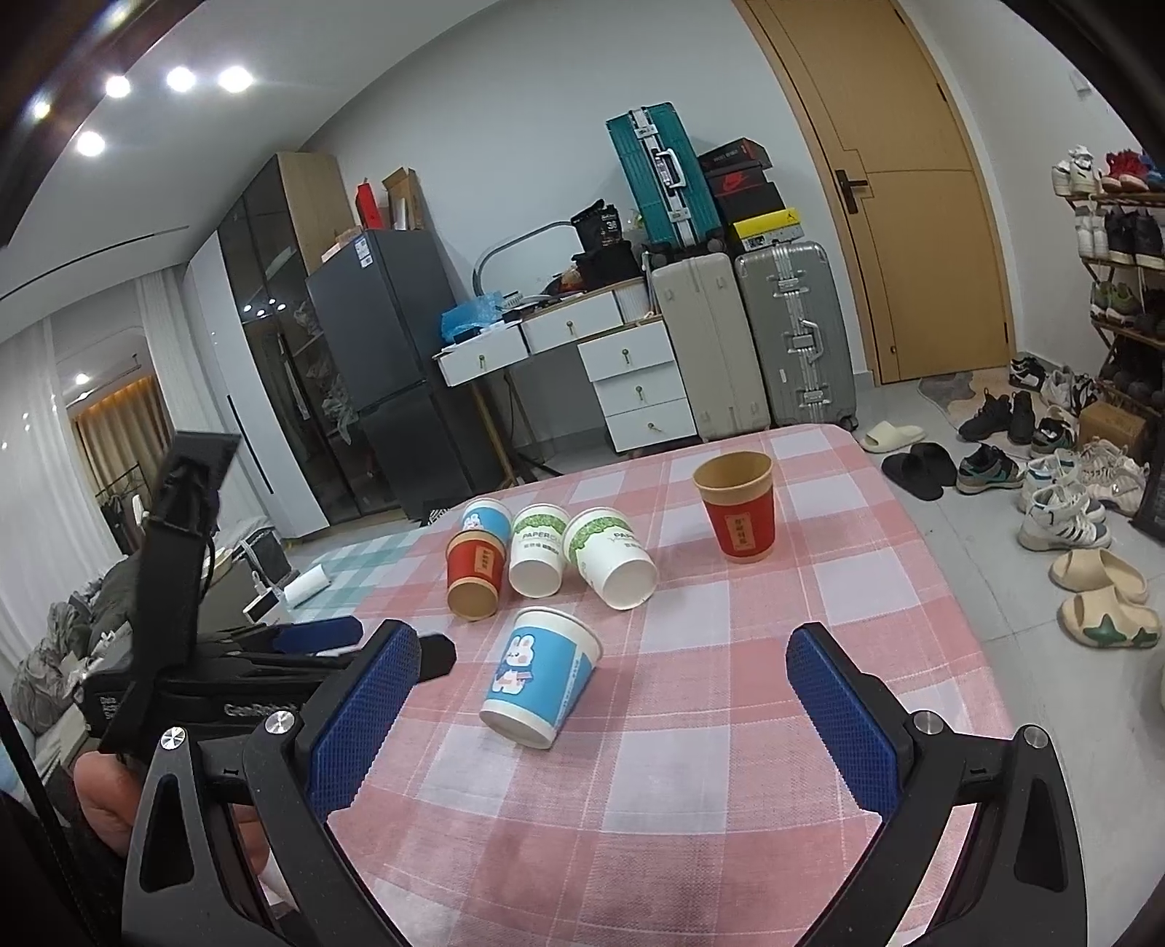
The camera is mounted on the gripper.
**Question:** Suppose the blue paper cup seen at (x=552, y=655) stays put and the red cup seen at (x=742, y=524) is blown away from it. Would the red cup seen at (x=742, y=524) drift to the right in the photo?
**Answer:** Yes.

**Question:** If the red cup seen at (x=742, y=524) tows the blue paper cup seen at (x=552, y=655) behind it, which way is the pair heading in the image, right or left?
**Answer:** Right.

